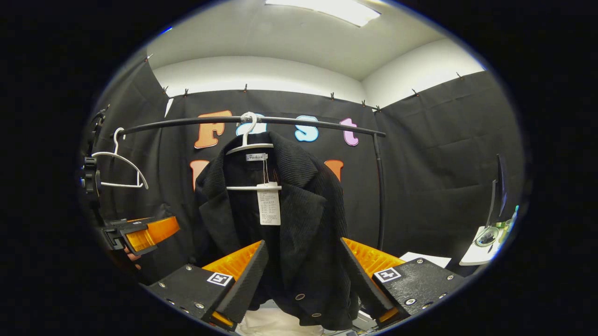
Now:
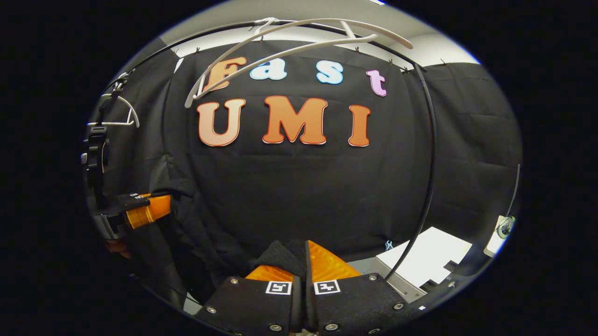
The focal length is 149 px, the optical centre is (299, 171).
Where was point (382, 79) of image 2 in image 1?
[354, 126]
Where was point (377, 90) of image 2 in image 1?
[349, 140]
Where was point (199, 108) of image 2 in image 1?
[191, 164]
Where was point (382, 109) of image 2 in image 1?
[354, 158]
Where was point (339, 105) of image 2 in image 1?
[315, 161]
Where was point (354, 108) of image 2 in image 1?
[329, 163]
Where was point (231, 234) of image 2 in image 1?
hidden
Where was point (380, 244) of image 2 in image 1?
hidden
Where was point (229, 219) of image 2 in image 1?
hidden
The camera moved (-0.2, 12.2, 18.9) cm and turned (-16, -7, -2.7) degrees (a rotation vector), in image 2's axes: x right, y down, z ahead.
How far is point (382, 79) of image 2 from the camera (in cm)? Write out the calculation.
Same point in image 1: (354, 126)
Lens distortion: too large to triangulate
Depth ≈ 104.7 cm
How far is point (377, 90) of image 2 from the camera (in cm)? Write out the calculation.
Same point in image 1: (349, 140)
Lens distortion: too large to triangulate
Depth ≈ 104.3 cm
